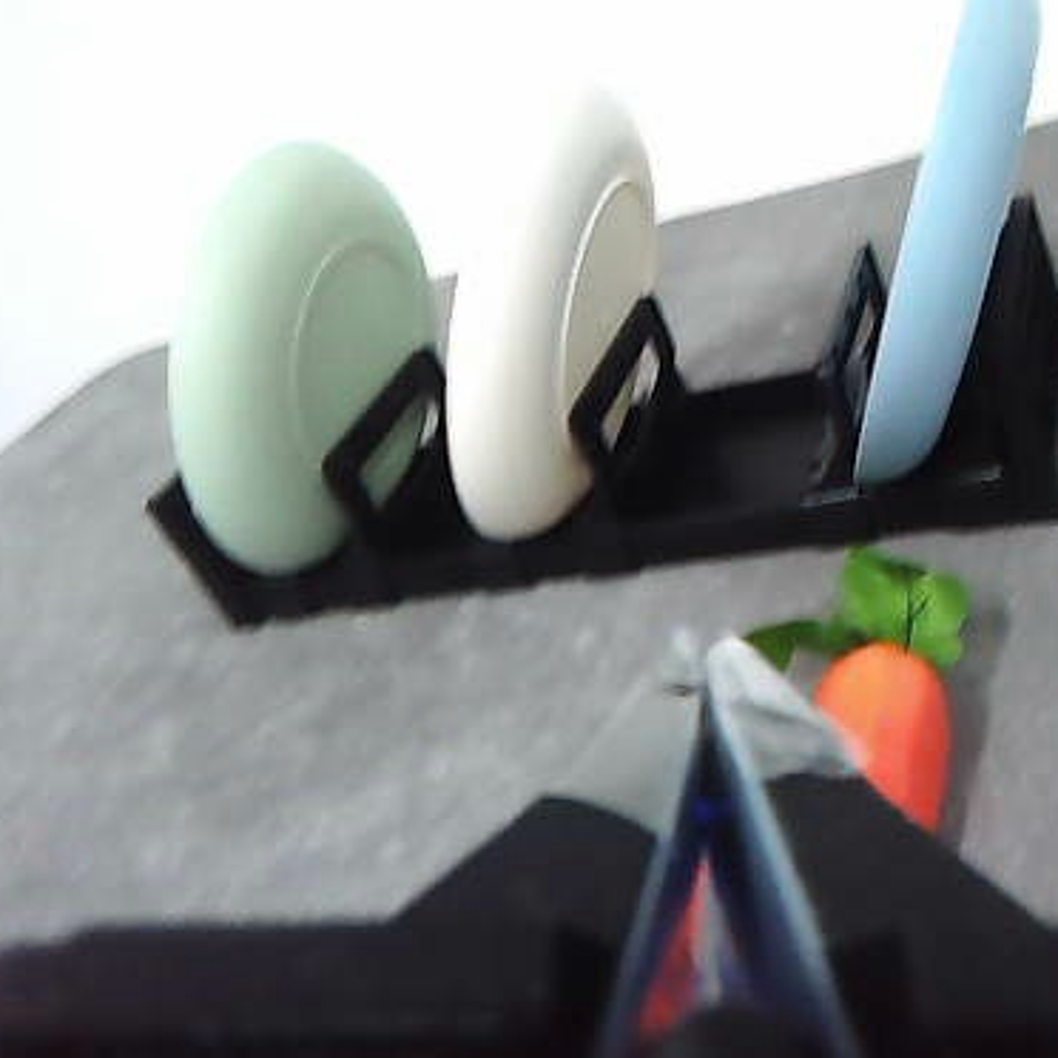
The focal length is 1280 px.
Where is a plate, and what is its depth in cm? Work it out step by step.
Pixel: (308, 291)
Edges: (208, 530), (368, 172)
Span in pixels = sqrt((368 - 208)**2 + (530 - 172)**2) = 392 px
Physical span ~ 17.7 cm
Distance from the camera = focal length * physical span / span in pixels = 1280 * 17.7 / 392 = 57.8 cm
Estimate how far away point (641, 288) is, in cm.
58.1
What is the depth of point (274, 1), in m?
0.867
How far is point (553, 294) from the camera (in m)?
0.470
